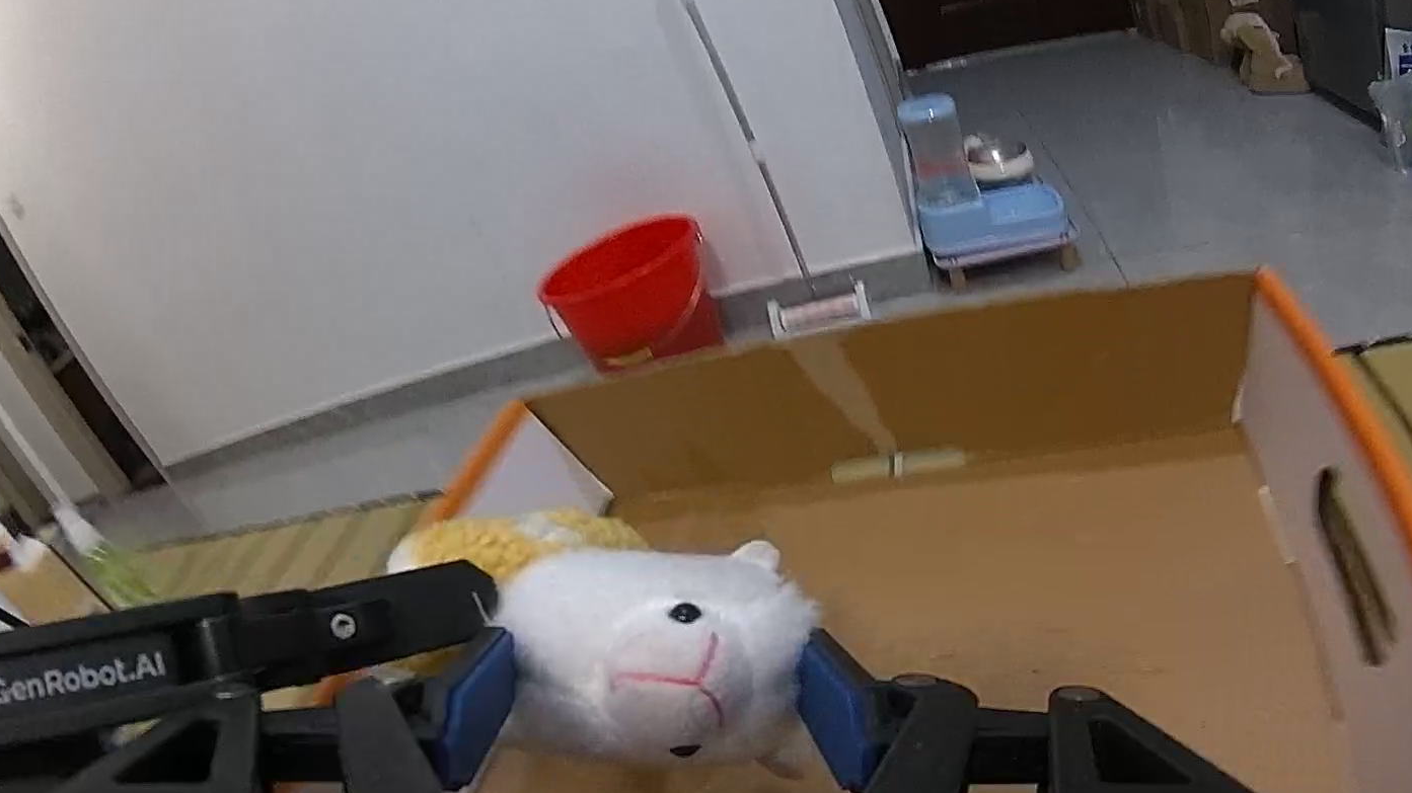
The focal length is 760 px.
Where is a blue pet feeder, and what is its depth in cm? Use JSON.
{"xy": [988, 203], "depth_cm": 134.2}
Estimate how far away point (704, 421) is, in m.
0.33
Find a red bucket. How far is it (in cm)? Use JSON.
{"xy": [635, 294], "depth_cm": 128.9}
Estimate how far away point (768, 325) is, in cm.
154.8
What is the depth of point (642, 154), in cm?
140.1
